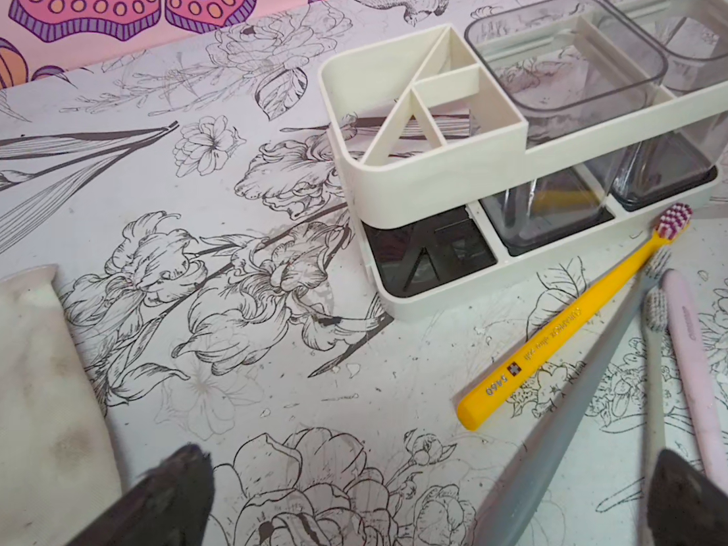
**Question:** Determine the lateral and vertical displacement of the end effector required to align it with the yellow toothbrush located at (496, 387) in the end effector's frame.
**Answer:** Right: 33 mm, down: 79 mm.

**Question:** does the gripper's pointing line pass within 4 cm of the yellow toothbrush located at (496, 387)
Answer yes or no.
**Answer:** No.

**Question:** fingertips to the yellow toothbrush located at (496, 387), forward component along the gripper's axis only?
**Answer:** 98 mm.

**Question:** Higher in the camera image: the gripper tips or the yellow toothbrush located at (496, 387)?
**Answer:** The yellow toothbrush located at (496, 387).

